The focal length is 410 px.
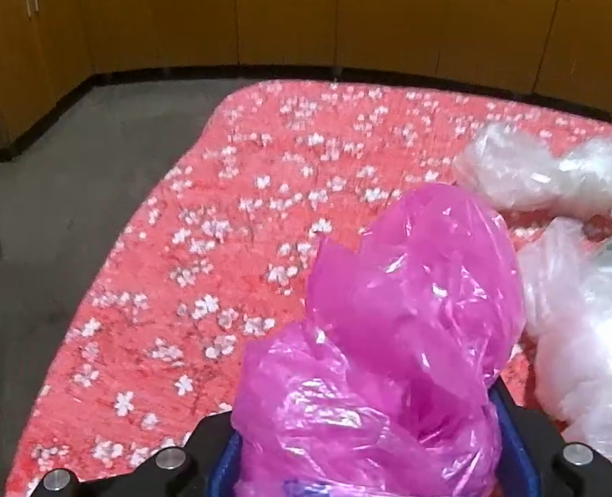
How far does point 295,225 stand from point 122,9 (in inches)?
67.87

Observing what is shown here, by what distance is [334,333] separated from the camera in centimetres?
9.6

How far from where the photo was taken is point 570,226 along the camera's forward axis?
143 millimetres

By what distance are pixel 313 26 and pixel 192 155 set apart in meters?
1.312

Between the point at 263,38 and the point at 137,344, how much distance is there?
1.507 m

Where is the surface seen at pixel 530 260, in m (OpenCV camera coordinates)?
(0.088, 0.004, 0.147)

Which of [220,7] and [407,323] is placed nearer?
[407,323]

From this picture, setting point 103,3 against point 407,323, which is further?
point 103,3

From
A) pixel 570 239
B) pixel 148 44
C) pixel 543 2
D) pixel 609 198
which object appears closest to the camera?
pixel 570 239

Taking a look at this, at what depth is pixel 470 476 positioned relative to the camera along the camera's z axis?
7.3 cm

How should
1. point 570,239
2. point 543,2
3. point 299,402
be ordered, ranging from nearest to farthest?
point 299,402 → point 570,239 → point 543,2

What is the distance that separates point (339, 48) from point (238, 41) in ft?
1.284

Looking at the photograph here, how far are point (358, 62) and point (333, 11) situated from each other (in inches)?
8.74

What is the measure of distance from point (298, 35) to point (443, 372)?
1.539 meters

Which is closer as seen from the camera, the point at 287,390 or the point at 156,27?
the point at 287,390

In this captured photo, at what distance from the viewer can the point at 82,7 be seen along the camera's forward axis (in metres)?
1.395

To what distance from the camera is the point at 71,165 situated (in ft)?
4.155

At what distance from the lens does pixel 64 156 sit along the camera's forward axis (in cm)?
131.4

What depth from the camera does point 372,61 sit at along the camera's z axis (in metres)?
1.410

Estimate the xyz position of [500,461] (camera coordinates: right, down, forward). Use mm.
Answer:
(43, 49, 78)

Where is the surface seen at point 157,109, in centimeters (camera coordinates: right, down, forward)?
(-58.8, -52.9, 146.9)

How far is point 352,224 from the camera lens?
209mm

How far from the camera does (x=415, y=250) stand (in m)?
0.106
